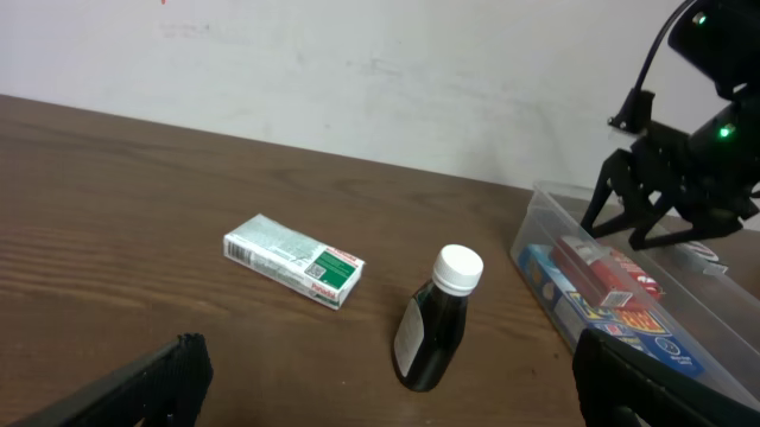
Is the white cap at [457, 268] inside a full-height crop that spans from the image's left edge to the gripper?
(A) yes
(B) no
B
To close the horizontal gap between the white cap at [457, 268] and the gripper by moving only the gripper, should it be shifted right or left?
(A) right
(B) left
A
